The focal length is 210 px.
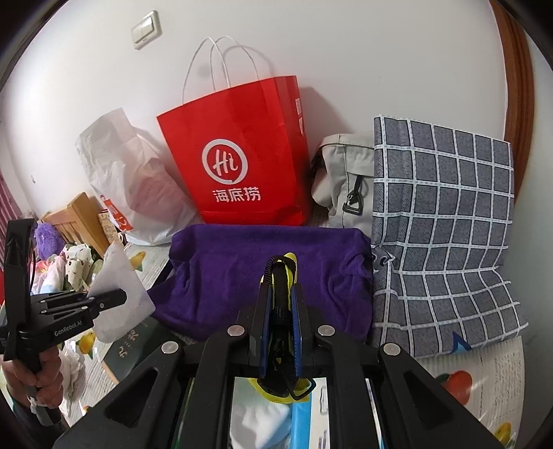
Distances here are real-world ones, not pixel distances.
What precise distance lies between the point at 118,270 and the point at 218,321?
0.160 metres

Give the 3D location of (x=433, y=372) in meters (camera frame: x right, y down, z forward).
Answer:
(0.187, 0.169, 0.169)

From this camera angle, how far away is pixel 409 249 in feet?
0.833

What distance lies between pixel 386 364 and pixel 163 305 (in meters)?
0.355

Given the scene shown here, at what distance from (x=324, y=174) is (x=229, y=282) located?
244 millimetres

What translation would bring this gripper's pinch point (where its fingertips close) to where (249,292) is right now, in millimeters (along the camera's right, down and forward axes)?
(-49, 52, 188)

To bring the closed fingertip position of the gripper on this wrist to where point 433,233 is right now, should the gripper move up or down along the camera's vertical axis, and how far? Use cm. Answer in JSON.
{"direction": "up", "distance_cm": 3.9}

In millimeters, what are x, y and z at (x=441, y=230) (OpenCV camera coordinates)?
(222, -6, 234)

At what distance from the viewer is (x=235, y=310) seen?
0.296 metres

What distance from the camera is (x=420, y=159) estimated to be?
8.45 inches

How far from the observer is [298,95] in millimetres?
309

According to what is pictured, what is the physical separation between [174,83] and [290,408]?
0.603m

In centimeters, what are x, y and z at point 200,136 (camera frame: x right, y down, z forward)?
(-13.2, -16.1, 30.5)

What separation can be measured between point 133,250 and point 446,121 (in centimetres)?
78.3

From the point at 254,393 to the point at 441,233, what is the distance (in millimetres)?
321

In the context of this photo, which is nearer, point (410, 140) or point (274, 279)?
point (274, 279)

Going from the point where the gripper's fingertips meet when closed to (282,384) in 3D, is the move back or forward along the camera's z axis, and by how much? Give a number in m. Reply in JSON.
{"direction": "back", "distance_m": 0.039}

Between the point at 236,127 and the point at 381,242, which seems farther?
the point at 236,127

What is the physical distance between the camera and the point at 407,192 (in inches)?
8.98

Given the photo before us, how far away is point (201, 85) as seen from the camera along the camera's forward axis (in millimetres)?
343

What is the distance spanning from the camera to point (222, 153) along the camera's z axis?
31.8cm

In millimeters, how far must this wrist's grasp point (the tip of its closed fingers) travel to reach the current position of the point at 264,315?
41

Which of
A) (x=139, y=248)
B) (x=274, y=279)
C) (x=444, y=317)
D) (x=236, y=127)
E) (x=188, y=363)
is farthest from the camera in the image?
(x=139, y=248)

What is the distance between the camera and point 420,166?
0.216m

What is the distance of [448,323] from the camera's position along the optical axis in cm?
18.9

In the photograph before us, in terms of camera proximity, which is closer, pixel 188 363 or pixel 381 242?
pixel 188 363

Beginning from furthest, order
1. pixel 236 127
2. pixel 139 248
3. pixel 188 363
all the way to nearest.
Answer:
1. pixel 139 248
2. pixel 236 127
3. pixel 188 363
